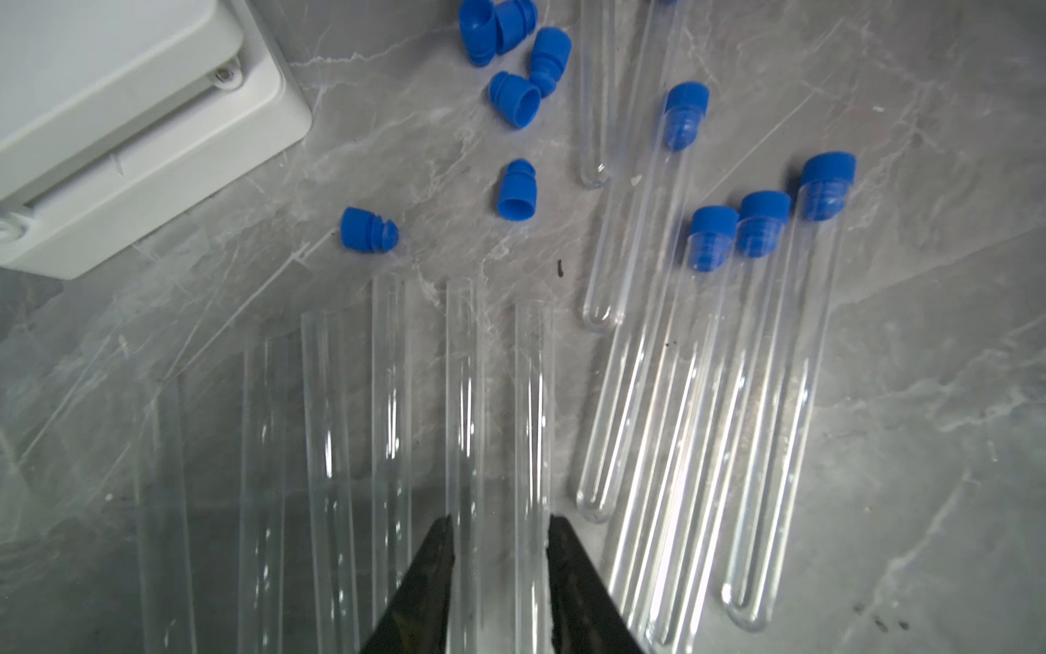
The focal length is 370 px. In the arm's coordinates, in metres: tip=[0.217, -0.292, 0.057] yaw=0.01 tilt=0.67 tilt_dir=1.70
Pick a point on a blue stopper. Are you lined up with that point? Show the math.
Blue stopper: at (517, 196)
Going straight down, the gripper lands at: (519, 493)
Gap right in the picture ≈ 0.001 m
Gap up in the picture ≈ 0.107 m
Picture right, in the arm's axes = (cos(yaw), sin(yaw)) = (cos(0.01), sin(0.01)) = (1.000, 0.010)
Picture up, in the arm's axes = (-sin(yaw), cos(yaw)) = (-0.010, 1.000)
Move = gap right · picture right + gap up · picture up = 0.001 · (1.000, 0.010) + 0.107 · (-0.010, 1.000) = (0.000, 0.107) m
Target = tip + move = (0.217, -0.292) + (0.000, 0.107) = (0.217, -0.185) m
Distance to move = √(0.000² + 0.107²) = 0.107 m
Lined up (within 0.02 m)? 0.107 ≥ 0.02, so no
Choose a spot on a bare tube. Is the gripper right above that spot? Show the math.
Bare tube: at (263, 439)
Going straight down, the gripper lands at: (519, 493)
Gap right in the picture ≈ -0.107 m
Gap up in the picture ≈ 0.018 m
Picture right, in the arm's axes = (cos(yaw), sin(yaw)) = (cos(0.01), sin(0.01)) = (1.000, 0.010)
Picture up, in the arm's axes = (-sin(yaw), cos(yaw)) = (-0.010, 1.000)
Move = gap right · picture right + gap up · picture up = -0.107 · (1.000, 0.010) + 0.018 · (-0.010, 1.000) = (-0.107, 0.017) m
Target = tip + move = (0.217, -0.292) + (-0.107, 0.017) = (0.110, -0.275) m
Distance to move = √((-0.107)² + 0.017²) = 0.108 m
Lined up (within 0.02 m)? 0.108 ≥ 0.02, so no
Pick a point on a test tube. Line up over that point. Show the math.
Test tube: at (779, 430)
Going straight down, the gripper lands at: (519, 493)
Gap right in the picture ≈ 0.096 m
Gap up in the picture ≈ 0.022 m
Picture right, in the arm's axes = (cos(yaw), sin(yaw)) = (cos(0.01), sin(0.01)) = (1.000, 0.010)
Picture up, in the arm's axes = (-sin(yaw), cos(yaw)) = (-0.010, 1.000)
Move = gap right · picture right + gap up · picture up = 0.096 · (1.000, 0.010) + 0.022 · (-0.010, 1.000) = (0.096, 0.023) m
Target = tip + move = (0.217, -0.292) + (0.096, 0.023) = (0.313, -0.269) m
Distance to move = √(0.096² + 0.023²) = 0.099 m
Lined up before moving (within 0.02 m)? 0.099 ≥ 0.02, so no
